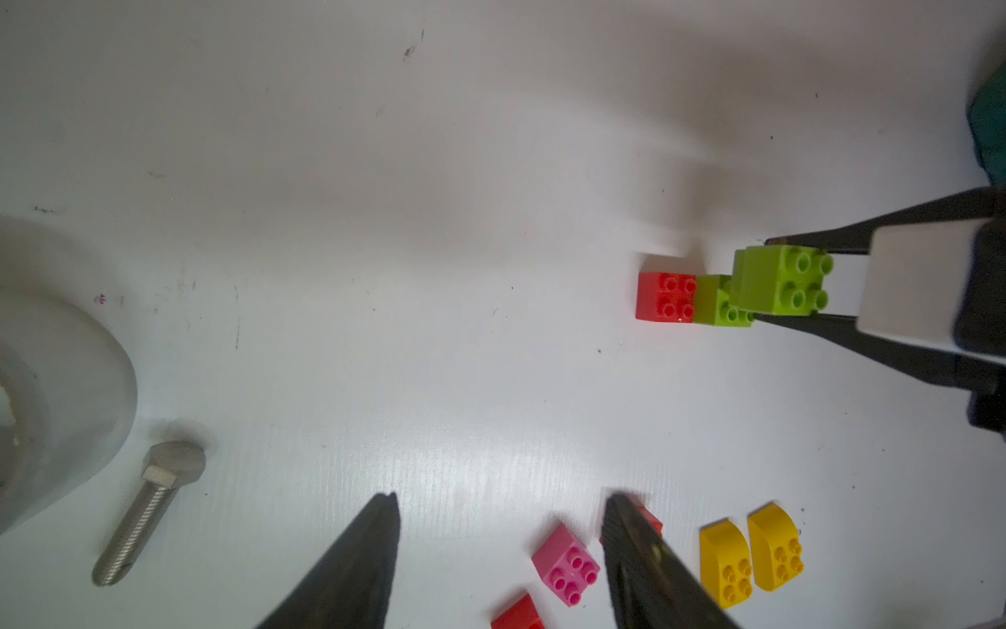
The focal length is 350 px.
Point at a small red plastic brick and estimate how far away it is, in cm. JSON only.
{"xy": [665, 297], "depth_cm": 24.2}
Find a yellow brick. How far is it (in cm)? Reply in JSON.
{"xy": [724, 551], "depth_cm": 27.6}
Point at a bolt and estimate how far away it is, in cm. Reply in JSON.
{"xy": [176, 459], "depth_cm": 16.9}
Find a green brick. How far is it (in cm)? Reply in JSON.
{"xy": [777, 282], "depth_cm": 19.6}
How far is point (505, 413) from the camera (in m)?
0.231
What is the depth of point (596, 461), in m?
0.254
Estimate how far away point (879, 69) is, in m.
0.311
